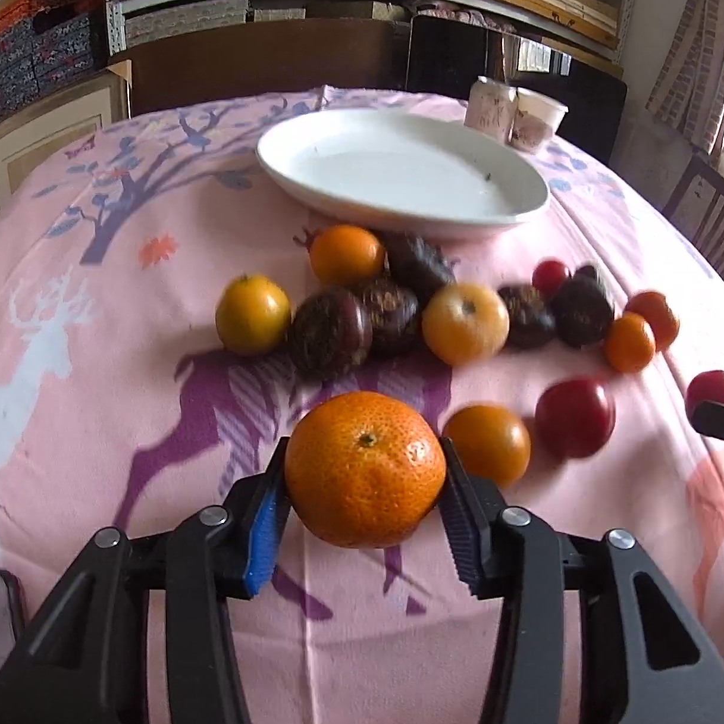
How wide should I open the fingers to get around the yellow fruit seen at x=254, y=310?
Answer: About 3.5 cm.
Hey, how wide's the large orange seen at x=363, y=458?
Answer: About 4.3 cm.
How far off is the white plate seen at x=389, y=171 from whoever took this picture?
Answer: About 30.8 cm.
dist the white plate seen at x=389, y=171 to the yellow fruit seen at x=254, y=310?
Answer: About 22.7 cm.
